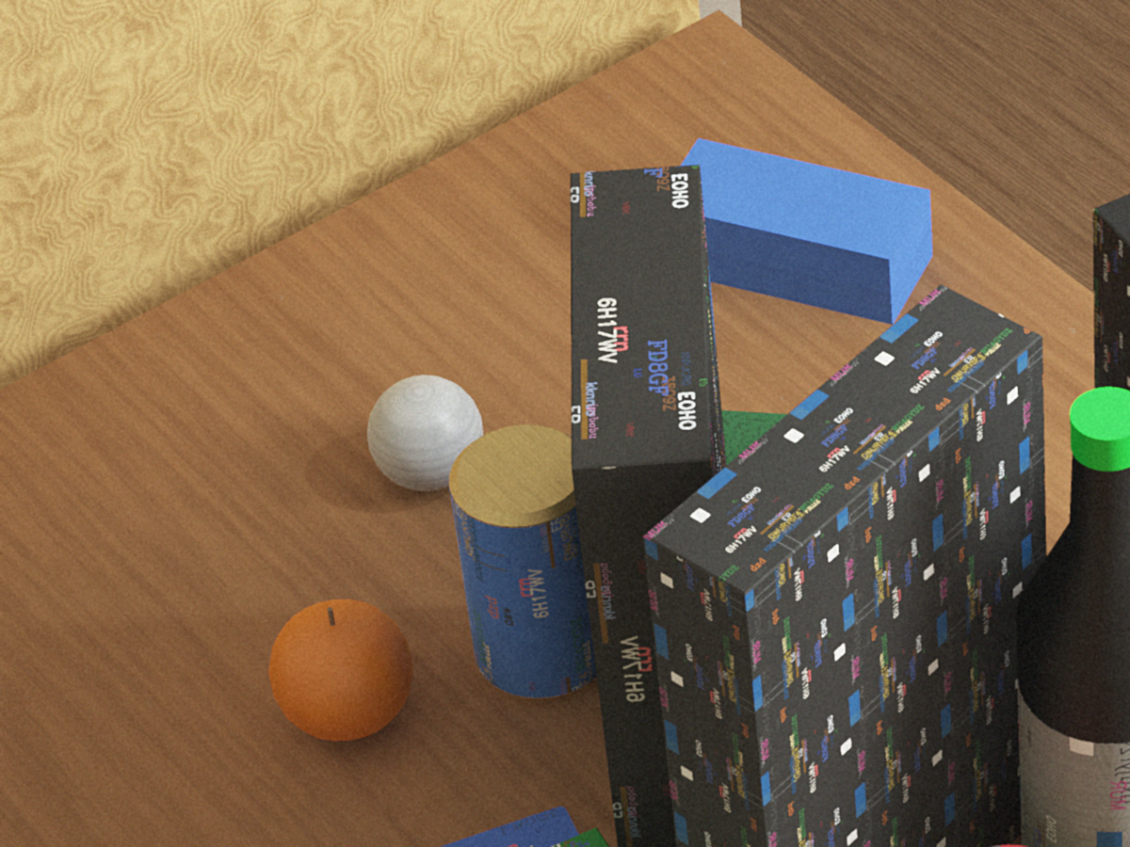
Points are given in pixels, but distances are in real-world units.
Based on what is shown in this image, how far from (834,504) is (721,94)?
26.68 inches

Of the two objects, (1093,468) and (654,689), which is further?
(654,689)

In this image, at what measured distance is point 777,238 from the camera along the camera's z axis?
2197 millimetres

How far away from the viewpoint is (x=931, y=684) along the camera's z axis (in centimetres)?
182.3

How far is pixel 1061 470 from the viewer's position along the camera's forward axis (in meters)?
2.12

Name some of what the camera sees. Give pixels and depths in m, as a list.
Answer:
- block (812,231): 2.193 m
- can (523,562): 1.970 m

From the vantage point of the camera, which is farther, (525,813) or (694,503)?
(525,813)

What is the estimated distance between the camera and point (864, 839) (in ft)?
6.03

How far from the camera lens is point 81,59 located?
2.19 meters

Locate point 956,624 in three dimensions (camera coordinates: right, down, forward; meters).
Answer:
(0.163, 0.084, 1.817)

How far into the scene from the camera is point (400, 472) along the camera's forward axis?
83.37 inches

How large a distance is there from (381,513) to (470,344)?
0.412 feet

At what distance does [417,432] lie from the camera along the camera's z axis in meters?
2.11

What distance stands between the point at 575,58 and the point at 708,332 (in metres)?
0.59

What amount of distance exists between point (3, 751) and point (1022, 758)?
50.1 cm

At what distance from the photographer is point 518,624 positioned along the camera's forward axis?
1999 millimetres

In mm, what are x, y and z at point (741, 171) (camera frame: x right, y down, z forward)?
(90, -129, 2232)

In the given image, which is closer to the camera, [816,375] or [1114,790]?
[1114,790]
